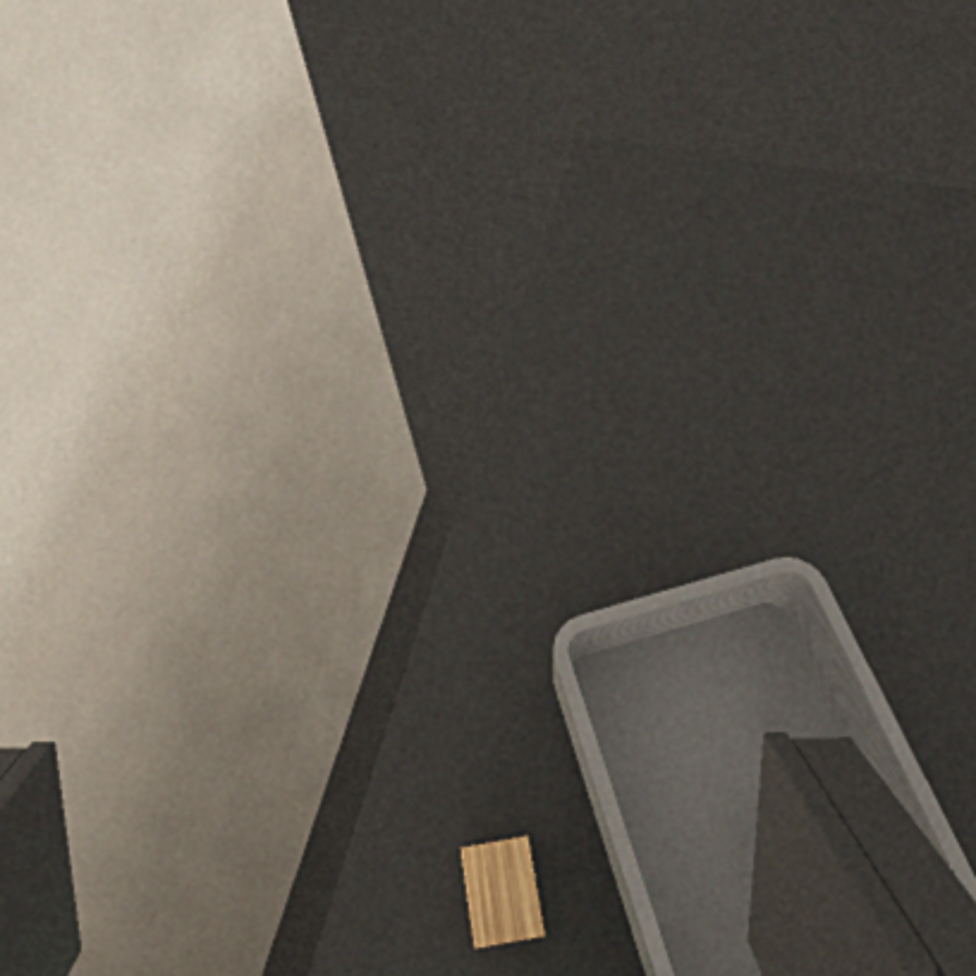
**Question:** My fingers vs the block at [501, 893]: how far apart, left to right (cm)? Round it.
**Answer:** right: 2

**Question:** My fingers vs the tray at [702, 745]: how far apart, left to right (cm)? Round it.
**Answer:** right: 11

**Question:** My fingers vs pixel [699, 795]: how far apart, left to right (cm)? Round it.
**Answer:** right: 11

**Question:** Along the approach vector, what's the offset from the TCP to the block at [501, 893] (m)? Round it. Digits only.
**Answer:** 0.22

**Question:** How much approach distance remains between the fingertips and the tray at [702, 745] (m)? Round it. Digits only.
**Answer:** 0.26

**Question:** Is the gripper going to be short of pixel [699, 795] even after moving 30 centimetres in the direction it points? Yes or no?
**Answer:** No.

